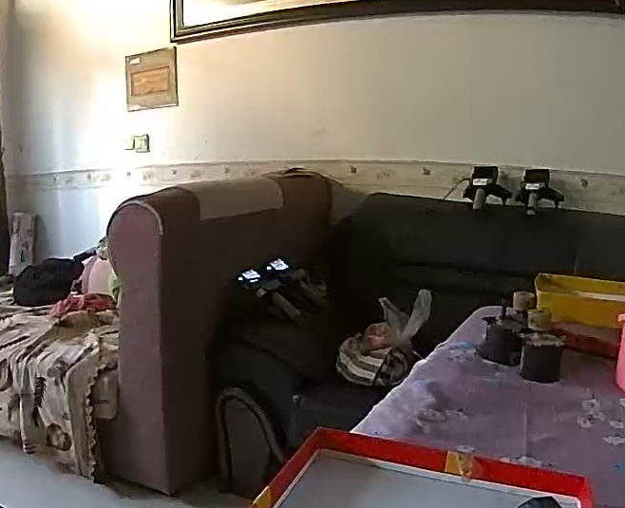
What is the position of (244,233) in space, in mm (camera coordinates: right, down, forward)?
(-207, -65, 1794)

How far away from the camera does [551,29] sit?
1.895 m

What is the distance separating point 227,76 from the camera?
8.253 ft

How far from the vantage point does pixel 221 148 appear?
257.8 centimetres

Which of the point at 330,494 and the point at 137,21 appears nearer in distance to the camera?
the point at 330,494

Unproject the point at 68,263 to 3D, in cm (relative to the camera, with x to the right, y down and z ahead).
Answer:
(-120.0, 2.6, 272.9)

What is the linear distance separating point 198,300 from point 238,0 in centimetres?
146.9

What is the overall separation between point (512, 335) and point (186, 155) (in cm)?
215.2

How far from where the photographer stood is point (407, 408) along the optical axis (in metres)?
0.646

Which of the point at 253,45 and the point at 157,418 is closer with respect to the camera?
the point at 157,418

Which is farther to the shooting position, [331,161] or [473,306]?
[331,161]

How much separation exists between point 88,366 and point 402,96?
1.494m

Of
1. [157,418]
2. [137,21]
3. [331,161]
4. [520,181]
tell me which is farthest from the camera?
[137,21]

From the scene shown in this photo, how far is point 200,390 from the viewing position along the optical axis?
169.1 centimetres

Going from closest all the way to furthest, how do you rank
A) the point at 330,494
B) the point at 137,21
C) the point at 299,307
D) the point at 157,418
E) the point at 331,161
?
the point at 330,494, the point at 157,418, the point at 299,307, the point at 331,161, the point at 137,21

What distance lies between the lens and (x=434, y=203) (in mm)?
2045

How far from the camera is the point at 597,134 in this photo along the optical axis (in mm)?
1885

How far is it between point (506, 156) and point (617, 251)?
0.546m

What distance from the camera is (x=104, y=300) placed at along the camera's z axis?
2.323 metres

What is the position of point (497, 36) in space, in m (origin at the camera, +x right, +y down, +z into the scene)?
(0.685, -0.813, 1.989)

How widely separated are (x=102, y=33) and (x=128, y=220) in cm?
176.6

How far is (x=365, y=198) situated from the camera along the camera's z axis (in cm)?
221.3

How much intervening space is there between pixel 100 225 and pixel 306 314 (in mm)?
1700
